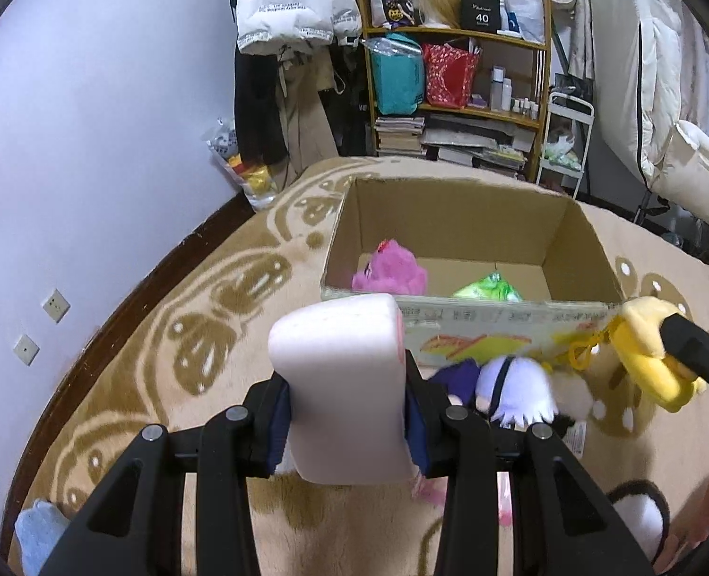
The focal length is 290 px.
Question: How far from the camera would you say the spot at pixel (265, 243) is?
Options: 85cm | 41cm
Answer: 41cm

Question: Next: depth of the spot at pixel (364, 77) minus depth of the spot at pixel (437, 354).
Options: 73cm | 608cm | 300cm | 148cm
Answer: 73cm

Question: Quick one: depth of the spot at pixel (265, 196)?
Options: 321cm | 533cm | 116cm | 193cm
Answer: 116cm

Question: Estimate how far from the lens the spot at pixel (427, 196) is.
Options: 28cm | 13cm | 6cm
Answer: 28cm

Question: Depth reading at the spot at pixel (414, 234)?
Options: 46cm | 32cm | 15cm | 22cm
Answer: 32cm

Question: What's the depth to the spot at pixel (286, 191)?
Options: 20cm | 33cm | 55cm
Answer: 55cm

